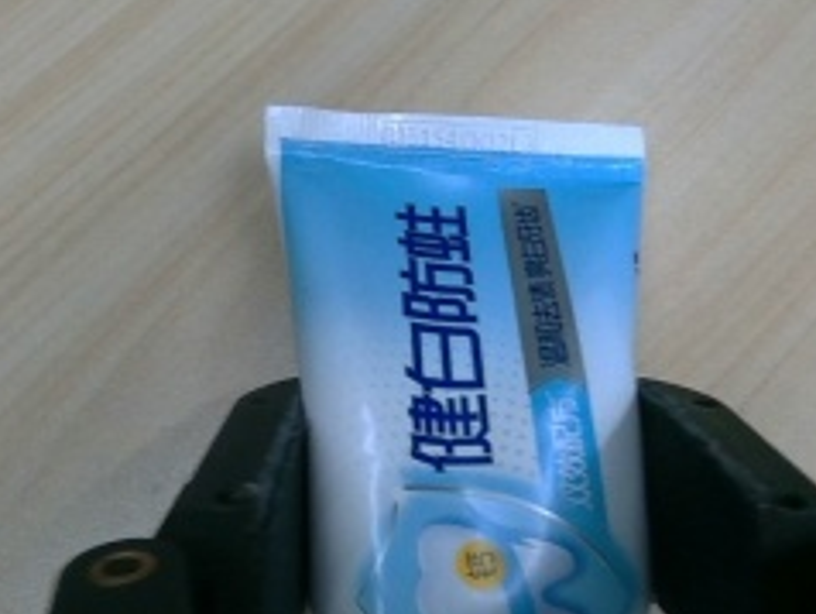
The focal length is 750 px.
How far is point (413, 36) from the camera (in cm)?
12.9
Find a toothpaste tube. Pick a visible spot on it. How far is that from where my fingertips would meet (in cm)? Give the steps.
Where the fingertips would meet: at (471, 437), depth ≈ 11.4 cm
Toothpaste tube: at (461, 221), depth ≈ 8.9 cm
Ahead = object depth - fingertip depth = 8.9 - 11.4 = -2.5 cm
Right of the fingertips ≈ -0.3 cm
Down from the fingertips ≈ -2.7 cm
Straight-line distance = √(ahead² + right² + down²) = √((-2.5)² + (-0.3)² + (-2.7)²) = 3.7 cm
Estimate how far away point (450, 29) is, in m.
0.129
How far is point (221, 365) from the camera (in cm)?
11.4
